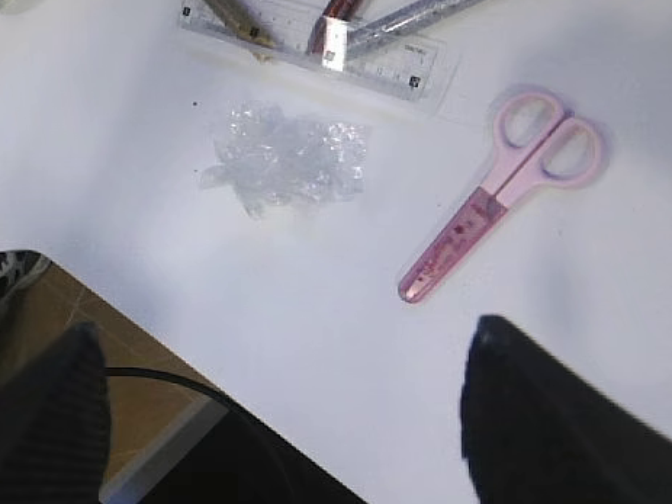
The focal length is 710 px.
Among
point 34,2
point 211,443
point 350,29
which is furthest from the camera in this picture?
point 211,443

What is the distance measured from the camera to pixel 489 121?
14.10 inches

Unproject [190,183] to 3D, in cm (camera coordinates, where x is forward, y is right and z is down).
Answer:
(42.8, -8.9, -4.1)

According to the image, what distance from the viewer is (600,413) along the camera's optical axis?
0.300 ft

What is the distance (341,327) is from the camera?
15.31 inches

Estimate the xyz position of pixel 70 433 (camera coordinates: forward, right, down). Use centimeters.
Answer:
(10.1, -3.7, 2.5)

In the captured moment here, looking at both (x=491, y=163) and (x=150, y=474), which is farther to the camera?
(x=150, y=474)

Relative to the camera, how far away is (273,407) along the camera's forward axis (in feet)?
1.327

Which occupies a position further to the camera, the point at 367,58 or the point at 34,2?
the point at 34,2

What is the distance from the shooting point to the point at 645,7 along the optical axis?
1.084 ft

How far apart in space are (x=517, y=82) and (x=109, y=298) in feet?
0.913

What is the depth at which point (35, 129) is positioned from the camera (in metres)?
0.482

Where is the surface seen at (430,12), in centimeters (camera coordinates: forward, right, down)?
(36.0, 4.8, -12.2)

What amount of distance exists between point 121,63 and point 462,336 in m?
0.276

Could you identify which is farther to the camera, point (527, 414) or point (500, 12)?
point (500, 12)

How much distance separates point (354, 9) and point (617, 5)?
0.130 metres

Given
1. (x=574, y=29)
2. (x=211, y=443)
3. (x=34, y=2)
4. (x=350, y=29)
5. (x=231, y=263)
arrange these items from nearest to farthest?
(x=574, y=29), (x=350, y=29), (x=231, y=263), (x=34, y=2), (x=211, y=443)

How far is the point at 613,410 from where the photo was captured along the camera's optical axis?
0.093 meters

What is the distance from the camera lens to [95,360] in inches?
4.32

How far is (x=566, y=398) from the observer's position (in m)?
0.095

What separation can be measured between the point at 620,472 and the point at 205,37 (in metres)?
0.394

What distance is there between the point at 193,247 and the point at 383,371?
0.136 m

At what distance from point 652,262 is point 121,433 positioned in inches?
48.34
